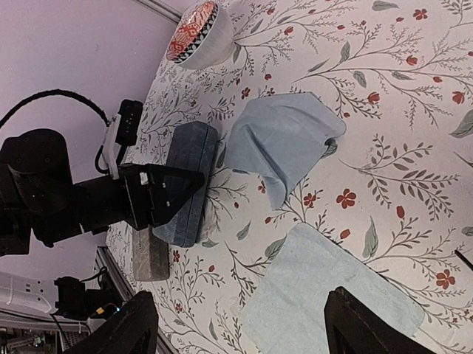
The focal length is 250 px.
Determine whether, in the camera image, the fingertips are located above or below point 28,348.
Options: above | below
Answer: above
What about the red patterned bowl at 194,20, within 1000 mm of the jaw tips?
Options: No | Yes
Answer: Yes
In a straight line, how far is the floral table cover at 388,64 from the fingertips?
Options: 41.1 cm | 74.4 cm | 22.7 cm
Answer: 22.7 cm
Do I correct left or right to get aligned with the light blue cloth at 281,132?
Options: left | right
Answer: right
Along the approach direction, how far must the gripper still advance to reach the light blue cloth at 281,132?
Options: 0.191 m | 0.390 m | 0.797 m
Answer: 0.191 m
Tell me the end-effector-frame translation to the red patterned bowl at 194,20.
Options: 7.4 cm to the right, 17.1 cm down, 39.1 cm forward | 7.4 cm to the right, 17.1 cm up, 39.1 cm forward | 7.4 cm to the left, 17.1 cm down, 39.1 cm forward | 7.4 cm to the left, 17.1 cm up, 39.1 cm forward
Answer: 7.4 cm to the left, 17.1 cm up, 39.1 cm forward
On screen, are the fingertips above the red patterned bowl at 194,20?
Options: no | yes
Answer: no
